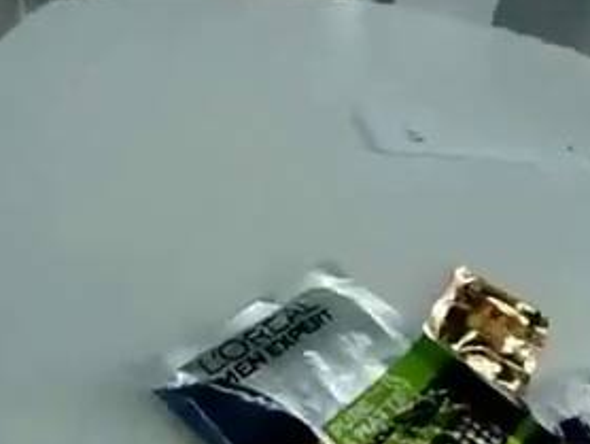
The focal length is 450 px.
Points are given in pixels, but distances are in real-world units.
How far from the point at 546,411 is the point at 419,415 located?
0.229ft

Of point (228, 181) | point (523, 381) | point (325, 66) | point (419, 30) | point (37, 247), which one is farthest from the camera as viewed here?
point (419, 30)

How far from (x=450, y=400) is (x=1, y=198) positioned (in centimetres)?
27.6

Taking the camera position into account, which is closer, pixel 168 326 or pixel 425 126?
pixel 168 326

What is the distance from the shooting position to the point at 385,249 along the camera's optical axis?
24.5cm

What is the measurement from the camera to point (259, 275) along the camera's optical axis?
219mm

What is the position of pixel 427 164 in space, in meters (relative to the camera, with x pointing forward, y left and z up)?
(0.326, -0.100, 0.044)

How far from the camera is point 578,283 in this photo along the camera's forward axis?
0.244 metres

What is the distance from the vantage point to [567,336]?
21.0 cm

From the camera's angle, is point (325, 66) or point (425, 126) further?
point (325, 66)

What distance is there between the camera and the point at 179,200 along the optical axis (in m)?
0.256

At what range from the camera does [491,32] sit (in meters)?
0.806

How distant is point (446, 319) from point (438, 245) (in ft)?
0.195

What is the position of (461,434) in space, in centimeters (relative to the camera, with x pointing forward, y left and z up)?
(15.7, -6.8, -8.4)

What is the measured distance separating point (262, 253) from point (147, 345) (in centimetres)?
7.8

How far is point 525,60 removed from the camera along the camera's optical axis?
0.675 metres

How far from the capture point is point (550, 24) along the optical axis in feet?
8.560

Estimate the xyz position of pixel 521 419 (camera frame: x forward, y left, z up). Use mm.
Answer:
(162, -99, -83)

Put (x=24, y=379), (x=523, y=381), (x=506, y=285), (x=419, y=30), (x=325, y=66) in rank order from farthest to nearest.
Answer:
1. (x=419, y=30)
2. (x=325, y=66)
3. (x=506, y=285)
4. (x=523, y=381)
5. (x=24, y=379)

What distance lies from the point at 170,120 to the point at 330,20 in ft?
1.345

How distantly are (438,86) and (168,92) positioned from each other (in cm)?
28.9

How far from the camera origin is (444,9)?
2.452 metres

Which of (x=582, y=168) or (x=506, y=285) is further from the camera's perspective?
(x=582, y=168)
